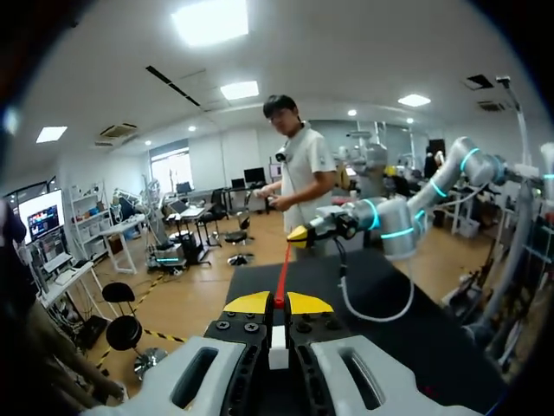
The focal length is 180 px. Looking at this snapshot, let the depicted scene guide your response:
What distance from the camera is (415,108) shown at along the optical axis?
3356 mm

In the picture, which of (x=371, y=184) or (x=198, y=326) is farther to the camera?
(x=371, y=184)

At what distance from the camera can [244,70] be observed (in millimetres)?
1922

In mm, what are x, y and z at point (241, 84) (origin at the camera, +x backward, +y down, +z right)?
(-2325, -2045, -621)

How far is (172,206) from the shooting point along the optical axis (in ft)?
6.999

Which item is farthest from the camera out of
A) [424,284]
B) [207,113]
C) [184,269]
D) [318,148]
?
[207,113]

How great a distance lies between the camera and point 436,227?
256.0 centimetres

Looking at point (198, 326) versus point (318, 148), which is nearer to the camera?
point (318, 148)

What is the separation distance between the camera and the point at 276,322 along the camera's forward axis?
47.9cm

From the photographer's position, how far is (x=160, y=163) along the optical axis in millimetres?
4865

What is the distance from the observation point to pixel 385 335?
0.354 meters

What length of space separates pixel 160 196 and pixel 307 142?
2.836 meters

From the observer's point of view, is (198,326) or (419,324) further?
(198,326)

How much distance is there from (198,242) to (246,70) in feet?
9.395

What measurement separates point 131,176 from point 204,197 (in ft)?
8.244

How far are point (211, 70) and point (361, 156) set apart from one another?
2308 mm

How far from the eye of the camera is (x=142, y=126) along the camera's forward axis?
2.757 meters

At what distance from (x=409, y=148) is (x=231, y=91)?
5.674 metres

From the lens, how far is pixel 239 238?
2.301 metres

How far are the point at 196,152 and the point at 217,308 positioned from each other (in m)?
4.735

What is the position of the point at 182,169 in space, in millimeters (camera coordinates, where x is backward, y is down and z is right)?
(-4984, -1382, -3069)

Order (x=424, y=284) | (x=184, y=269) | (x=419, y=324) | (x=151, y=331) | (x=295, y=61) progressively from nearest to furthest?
1. (x=419, y=324)
2. (x=151, y=331)
3. (x=424, y=284)
4. (x=295, y=61)
5. (x=184, y=269)

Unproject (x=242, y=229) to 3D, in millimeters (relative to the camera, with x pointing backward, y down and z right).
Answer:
(-2299, 194, -489)
